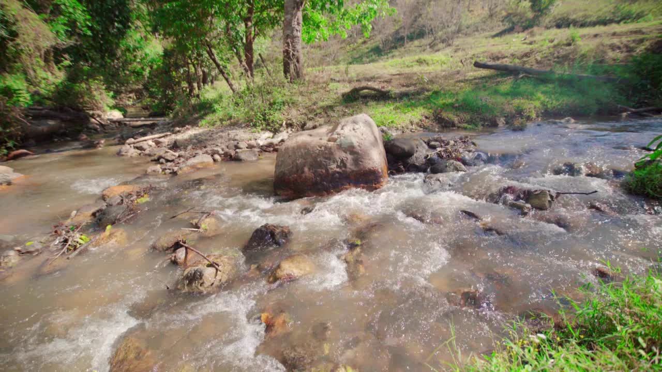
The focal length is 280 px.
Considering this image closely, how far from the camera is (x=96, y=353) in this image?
2.32 metres

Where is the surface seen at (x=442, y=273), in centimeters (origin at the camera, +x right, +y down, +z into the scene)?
(116, 91, 296)

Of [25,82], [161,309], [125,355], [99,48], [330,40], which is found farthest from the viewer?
[330,40]

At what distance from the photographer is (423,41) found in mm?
33406

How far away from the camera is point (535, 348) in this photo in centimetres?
171

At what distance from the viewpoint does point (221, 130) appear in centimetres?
967

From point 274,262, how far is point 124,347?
1502mm

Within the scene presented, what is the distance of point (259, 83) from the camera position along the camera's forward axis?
1058cm

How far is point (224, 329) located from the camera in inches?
97.1

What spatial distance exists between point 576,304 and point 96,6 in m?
15.5

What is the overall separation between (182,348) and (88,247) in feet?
8.36

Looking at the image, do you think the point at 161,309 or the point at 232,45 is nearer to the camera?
the point at 161,309

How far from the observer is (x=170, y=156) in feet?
25.2

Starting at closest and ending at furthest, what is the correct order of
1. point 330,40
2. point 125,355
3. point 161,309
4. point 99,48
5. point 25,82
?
point 125,355, point 161,309, point 25,82, point 99,48, point 330,40

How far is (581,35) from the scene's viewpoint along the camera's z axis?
54.7 ft

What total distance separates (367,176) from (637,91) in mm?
10722

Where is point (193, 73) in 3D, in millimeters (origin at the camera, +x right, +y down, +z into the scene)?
(-7400, -6067, 15250)

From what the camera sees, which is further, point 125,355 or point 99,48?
point 99,48

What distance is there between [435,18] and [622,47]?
88.2 ft

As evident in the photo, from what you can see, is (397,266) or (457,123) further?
(457,123)

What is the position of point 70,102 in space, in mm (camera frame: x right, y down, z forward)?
(-9904, -3170, 10781)

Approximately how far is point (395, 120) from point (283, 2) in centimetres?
736

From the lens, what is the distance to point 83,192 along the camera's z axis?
5.79 m
